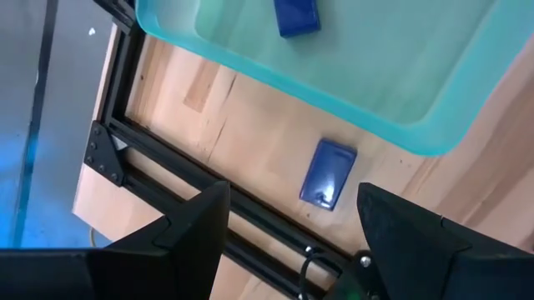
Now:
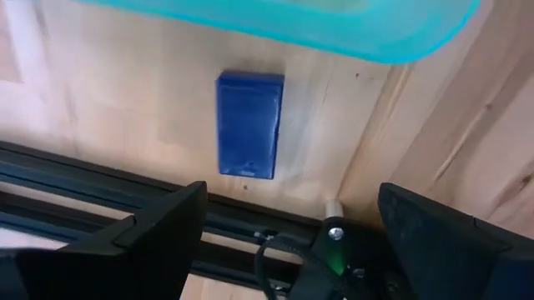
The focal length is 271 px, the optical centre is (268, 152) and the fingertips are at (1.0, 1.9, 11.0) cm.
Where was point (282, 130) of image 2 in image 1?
[346, 181]
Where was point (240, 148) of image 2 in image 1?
[319, 184]
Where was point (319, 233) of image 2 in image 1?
[350, 262]
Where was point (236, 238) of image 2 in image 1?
[291, 247]
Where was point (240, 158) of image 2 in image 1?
[316, 191]
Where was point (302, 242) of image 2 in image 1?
[336, 265]
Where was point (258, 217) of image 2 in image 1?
[311, 237]
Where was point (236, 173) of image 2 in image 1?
[309, 200]
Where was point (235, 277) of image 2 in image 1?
[279, 282]
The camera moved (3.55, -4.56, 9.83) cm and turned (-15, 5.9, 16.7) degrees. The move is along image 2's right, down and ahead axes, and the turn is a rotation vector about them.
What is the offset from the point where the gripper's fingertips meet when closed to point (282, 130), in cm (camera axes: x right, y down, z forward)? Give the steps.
Match in image 1: (346, 181)
Lens distortion: small
Corrected for the turn = (346, 181) rotated by (15, -5.9, -16.7) degrees = (312, 91)
Disparity in y = 91 − 130 = -39 px
Pixels from centre = 91 − 152 = -61 px
Depth = (focal length × move down − pixels from centre × move ahead) / disparity = (271 × (-4.56) − (-61) × 9.83) / (-39) = (-1235.76 − (-599.63)) / (-39) = -636.13 / (-39) = 16.3 cm
Right of the camera = (x − centre x) × depth / focal length = (282 − 268) × 16.3 / 271 = 0.8 cm
Down from the camera = (y − centre y) × depth / focal length = (130 − 152) × 16.3 / 271 = -1.3 cm
Offset = (right, down, depth) − fingertips = (0.8, -1.3, 16.3) − (1.0, 1.9, 11.0) = (-0.2, -3.2, 5.3) cm
Between the fingers? no
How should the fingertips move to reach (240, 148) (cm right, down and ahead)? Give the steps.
Match in image 1: (319, 184)
Lens distortion: small
Corrected for the turn = (319, 184) rotated by (15, -5.9, -16.7) degrees = (288, 102)
Disparity in x = 288 − 240 = 48 px
Pixels from centre = 288 − 268 = 20 px
Depth = (focal length × move right − pixels from centre × move ahead) / disparity = (271 × 3.55 − 20 × 9.83) / 48 = (962.05 − 196.6) / 48 = 765.45 / 48 = 15.9 cm
Right of the camera = (x − centre x) × depth / focal length = (240 − 268) × 15.9 / 271 = -1.6 cm
Down from the camera = (y − centre y) × depth / focal length = (148 − 152) × 15.9 / 271 = -0.2 cm
Offset = (right, down, depth) − fingertips = (-1.6, -0.2, 15.9) − (1.0, 1.9, 11.0) = (-2.6, -2.1, 4.9) cm
Between the fingers? no
